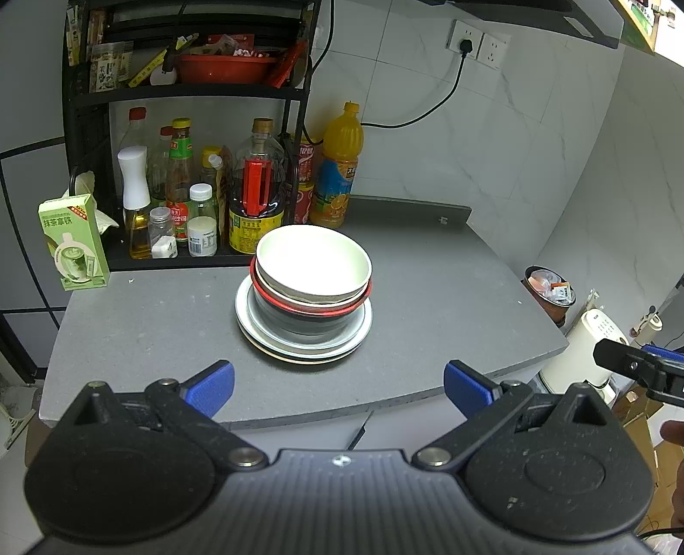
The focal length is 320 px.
> How far does the camera sit from the grey counter at (430, 309) (inches)? A rough figure will do. Format: JSON
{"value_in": 23}
> Of the two, pixel (337, 70) and the black rack at (192, 93), which is closest to the camera? Format: JSON
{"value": "black rack at (192, 93)"}
> The cream bowl at (313, 261) vs the orange juice bottle at (338, 170): is the first one nearer the camera? Format: JSON
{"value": true}
> The green carton at (73, 239) is how far from the camera (inches)? A rough figure will do. Format: JSON
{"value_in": 15}
> Work out which of pixel (366, 134) and the red-rimmed bowl at (312, 324) is closer to the camera. Format: JSON
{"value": "red-rimmed bowl at (312, 324)"}
> How far is pixel (566, 310) from me, looking through this camera (inches)? A rough figure will do. Format: JSON
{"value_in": 37}
> How much more remote from the camera is pixel (466, 262) than pixel (532, 326) (inches)? A rough figure will do. Format: JSON
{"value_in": 6}
